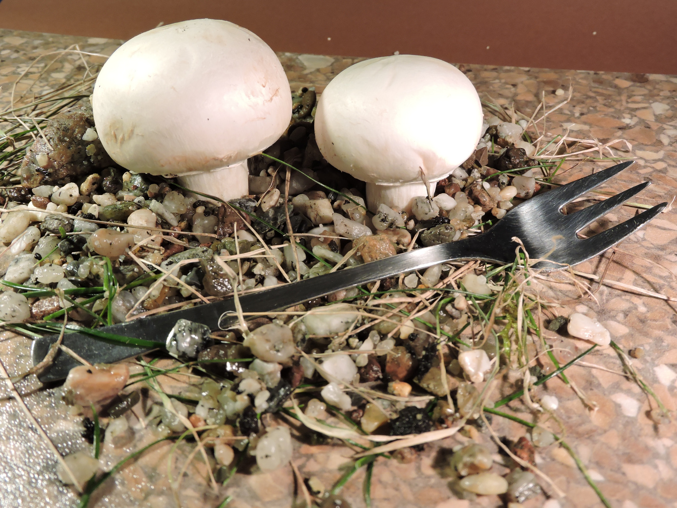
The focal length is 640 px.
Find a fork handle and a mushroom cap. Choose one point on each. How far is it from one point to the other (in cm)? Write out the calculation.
Fork handle: pixel (247, 305), depth ≈ 14.1 cm
Mushroom cap: pixel (190, 99), depth ≈ 14.5 cm
Offset in the image plane ≈ 4.8 cm
Depth offset = 14.5 - 14.1 = 0.4 cm
Straight-line distance = sqrt(offset in the image plane^2 + depth offset^2) = sqrt(4.8^2 + 0.4^2) = 4.8 cm
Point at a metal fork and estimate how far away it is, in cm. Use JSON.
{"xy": [487, 246], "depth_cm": 15.8}
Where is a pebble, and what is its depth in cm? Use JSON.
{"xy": [95, 383], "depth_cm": 12.8}
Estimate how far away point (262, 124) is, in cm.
15.4
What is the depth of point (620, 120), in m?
0.214
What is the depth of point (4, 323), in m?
0.147
